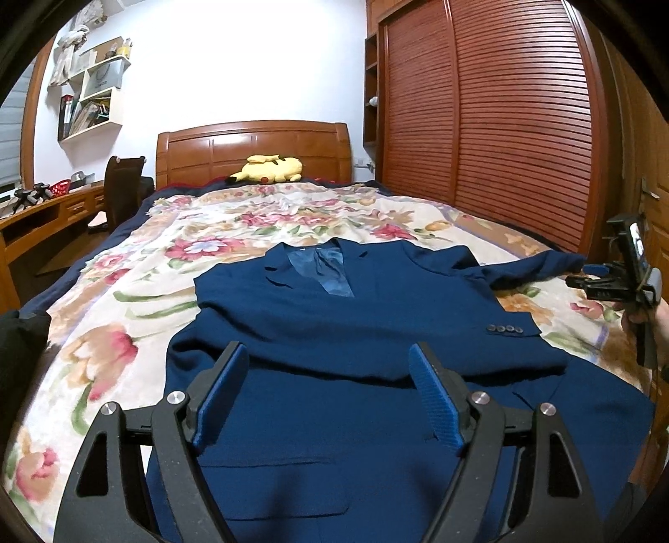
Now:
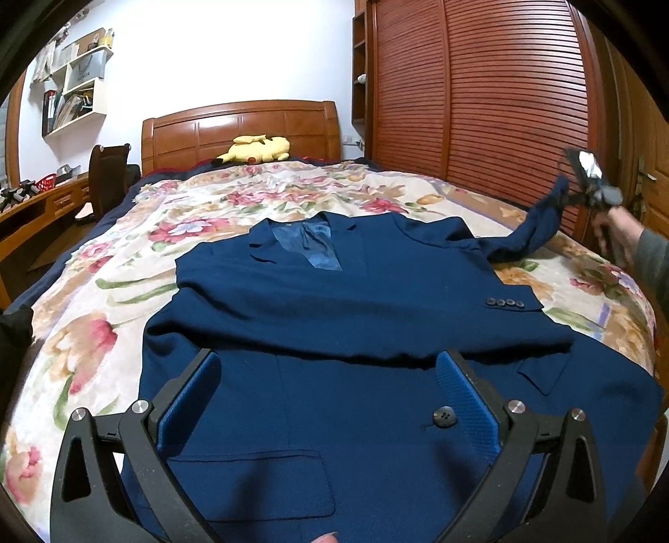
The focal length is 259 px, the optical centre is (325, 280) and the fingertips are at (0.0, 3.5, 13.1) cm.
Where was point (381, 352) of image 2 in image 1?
[389, 374]
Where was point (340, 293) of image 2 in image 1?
[352, 318]
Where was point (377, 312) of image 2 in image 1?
[387, 337]
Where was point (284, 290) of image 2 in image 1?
[302, 313]
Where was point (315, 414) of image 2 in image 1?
[330, 427]
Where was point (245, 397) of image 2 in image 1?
[267, 411]
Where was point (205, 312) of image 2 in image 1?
[227, 332]
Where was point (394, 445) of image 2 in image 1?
[399, 454]
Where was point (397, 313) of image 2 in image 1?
[405, 338]
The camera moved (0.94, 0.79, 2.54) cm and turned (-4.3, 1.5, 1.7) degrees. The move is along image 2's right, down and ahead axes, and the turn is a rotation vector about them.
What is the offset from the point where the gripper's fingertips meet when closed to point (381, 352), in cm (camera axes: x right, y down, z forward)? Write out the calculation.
Match in image 1: (389, 374)
Lens distortion: small
Corrected for the turn = (389, 374) rotated by (4.3, -1.5, -1.7) degrees = (383, 350)
Parallax in x = 383 − 381 = 2 px, too small to triangulate
Depth ≈ 21.4 cm
Right of the camera ≈ 4.8 cm
Down from the camera ≈ 6.2 cm
From the fingertips = (right, down, depth) − fingertips = (4.8, 6.2, 21.4) − (0.0, 3.5, 13.1) = (4.8, 2.7, 8.3) cm
Would the fingertips close on that exact spot? no
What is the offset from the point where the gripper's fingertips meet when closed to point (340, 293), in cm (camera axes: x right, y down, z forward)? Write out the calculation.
Match in image 1: (352, 318)
Lens distortion: small
Corrected for the turn = (352, 318) rotated by (4.3, -1.5, -1.7) degrees = (346, 298)
Parallax in x = 346 − 340 = 6 px, too small to triangulate
Depth ≈ 27.2 cm
Right of the camera = (x − centre x) × depth / focal length = (340 − 325) × 27.2 / 259 = 1.6 cm
Down from the camera = (y − centre y) × depth / focal length = (293 − 280) × 27.2 / 259 = 1.4 cm
From the fingertips = (right, down, depth) − fingertips = (1.6, 1.4, 27.2) − (0.0, 3.5, 13.1) = (1.6, -2.1, 14.1) cm
Would the fingertips close on that exact spot? no
